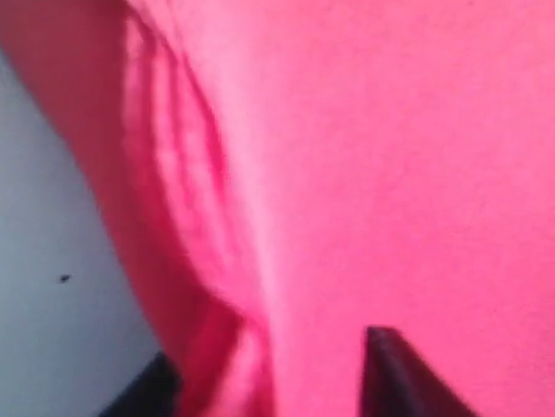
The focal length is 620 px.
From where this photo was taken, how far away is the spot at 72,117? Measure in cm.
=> Around 10.0 centimetres.
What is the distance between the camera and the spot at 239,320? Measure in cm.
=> Around 11.3 centimetres.
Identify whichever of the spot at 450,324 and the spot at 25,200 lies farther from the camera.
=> The spot at 450,324.
